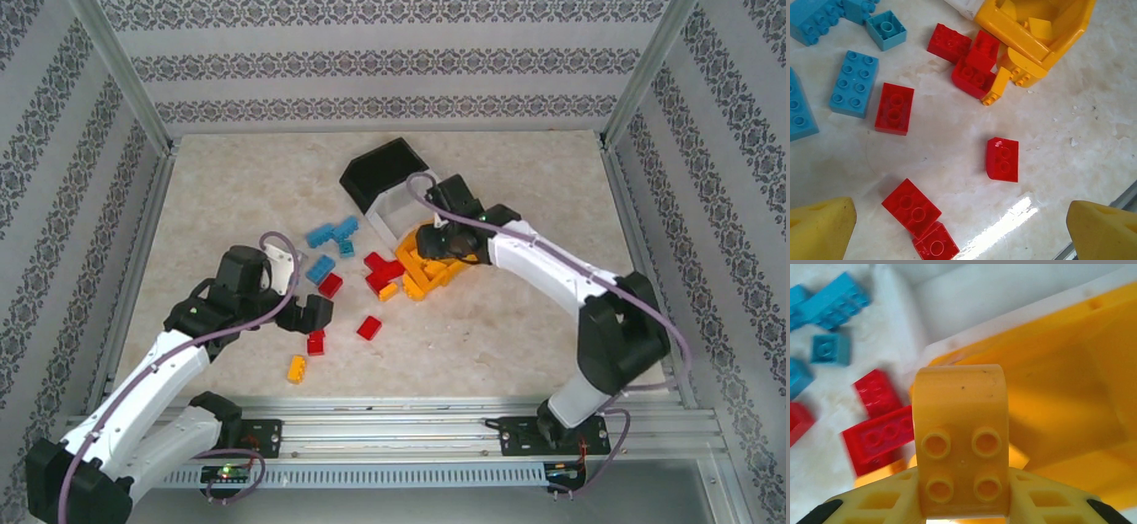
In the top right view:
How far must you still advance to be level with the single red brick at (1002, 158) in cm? 13.4
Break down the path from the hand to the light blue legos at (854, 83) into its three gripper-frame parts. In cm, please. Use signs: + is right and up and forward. [-10.7, 2.2, 14.1]
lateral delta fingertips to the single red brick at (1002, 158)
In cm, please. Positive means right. 4.6
